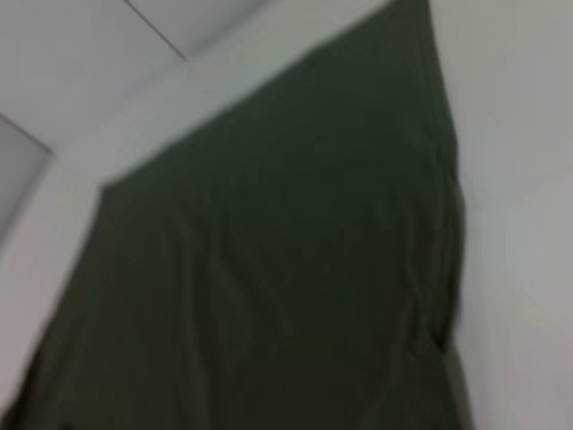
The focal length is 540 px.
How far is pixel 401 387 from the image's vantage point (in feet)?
0.939

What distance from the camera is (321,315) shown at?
1.216ft

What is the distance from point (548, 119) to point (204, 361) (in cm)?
29.9

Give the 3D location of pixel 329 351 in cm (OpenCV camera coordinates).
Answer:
(2.4, 8.7, 34.8)

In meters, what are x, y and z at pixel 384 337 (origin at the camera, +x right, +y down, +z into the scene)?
(0.056, 0.073, 0.327)

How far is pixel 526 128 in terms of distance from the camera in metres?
0.360

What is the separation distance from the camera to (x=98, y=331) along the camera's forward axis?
55.9cm

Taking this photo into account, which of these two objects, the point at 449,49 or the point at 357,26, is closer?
the point at 449,49

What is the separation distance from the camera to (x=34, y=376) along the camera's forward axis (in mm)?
587

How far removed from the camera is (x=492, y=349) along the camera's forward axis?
0.937 ft

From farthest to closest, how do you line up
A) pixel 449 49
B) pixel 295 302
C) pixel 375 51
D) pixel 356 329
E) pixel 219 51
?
1. pixel 219 51
2. pixel 375 51
3. pixel 449 49
4. pixel 295 302
5. pixel 356 329

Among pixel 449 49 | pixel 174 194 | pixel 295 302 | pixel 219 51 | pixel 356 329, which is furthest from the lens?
pixel 219 51

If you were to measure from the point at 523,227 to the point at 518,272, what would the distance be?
3.0cm

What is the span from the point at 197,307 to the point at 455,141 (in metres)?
0.253

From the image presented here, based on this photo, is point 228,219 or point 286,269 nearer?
point 286,269

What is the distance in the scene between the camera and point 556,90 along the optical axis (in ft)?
1.192

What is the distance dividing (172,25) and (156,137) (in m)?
0.220

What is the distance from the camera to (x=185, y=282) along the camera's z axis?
0.509m

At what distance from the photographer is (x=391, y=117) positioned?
1.497ft

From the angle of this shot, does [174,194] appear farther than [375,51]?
Yes

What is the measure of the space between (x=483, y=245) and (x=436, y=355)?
0.274 ft

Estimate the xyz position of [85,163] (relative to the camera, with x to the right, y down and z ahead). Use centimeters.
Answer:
(-36.5, -9.3, 96.8)

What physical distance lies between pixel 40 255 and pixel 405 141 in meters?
0.622
